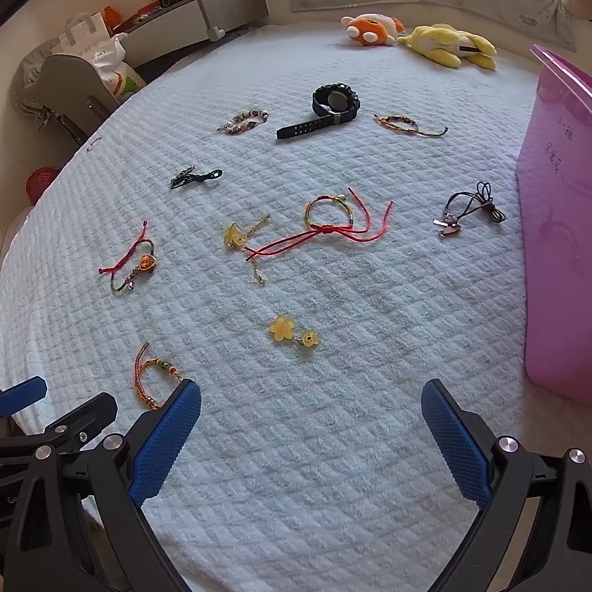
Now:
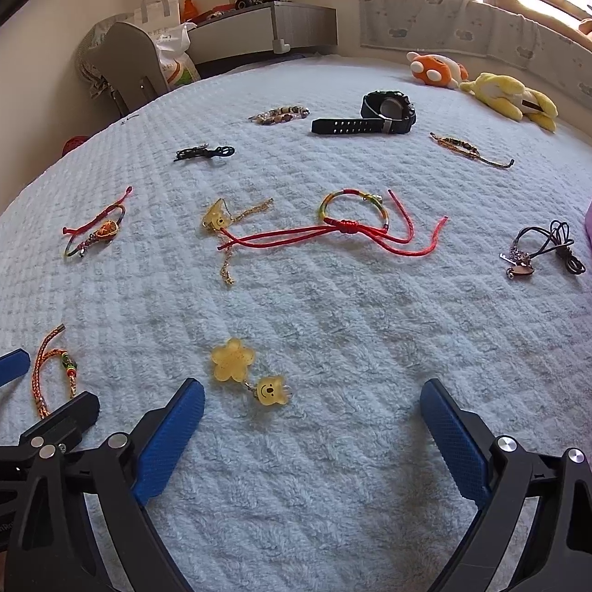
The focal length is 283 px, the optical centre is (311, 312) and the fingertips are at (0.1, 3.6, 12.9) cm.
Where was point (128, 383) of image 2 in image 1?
[218, 361]
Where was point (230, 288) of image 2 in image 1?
[264, 285]
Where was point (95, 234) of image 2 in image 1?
[138, 268]
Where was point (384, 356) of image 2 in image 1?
[365, 305]
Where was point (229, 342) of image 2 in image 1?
[277, 318]
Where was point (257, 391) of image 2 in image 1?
[302, 340]
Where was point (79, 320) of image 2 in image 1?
[159, 335]
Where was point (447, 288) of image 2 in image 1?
[397, 256]
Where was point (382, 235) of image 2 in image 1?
[349, 231]
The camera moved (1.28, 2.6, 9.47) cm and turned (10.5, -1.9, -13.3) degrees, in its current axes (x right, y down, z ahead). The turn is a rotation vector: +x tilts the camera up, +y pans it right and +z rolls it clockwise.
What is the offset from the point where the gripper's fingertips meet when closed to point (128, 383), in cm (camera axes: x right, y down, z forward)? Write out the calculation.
In image 1: (218, 361)
Lens distortion: too large to triangulate
Depth ≈ 11.6 cm
Right of the camera ≈ -9.1 cm
Down from the camera ≈ 3.5 cm
From the fingertips = (right, down, depth) - fingertips = (-9.1, 3.5, 11.6) - (0.1, 3.6, 12.9) = (-9.2, -0.1, -1.3) cm
Between the fingers? no
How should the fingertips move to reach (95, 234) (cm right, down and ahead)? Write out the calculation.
In image 1: (138, 268)
Lens distortion: too large to triangulate
Depth ≈ 17.6 cm
Right of the camera ≈ -17.8 cm
Down from the camera ≈ -6.5 cm
From the fingertips = (right, down, depth) - fingertips = (-17.8, -6.5, 17.6) - (0.1, 3.6, 12.9) = (-17.9, -10.1, 4.7) cm
Between the fingers? no
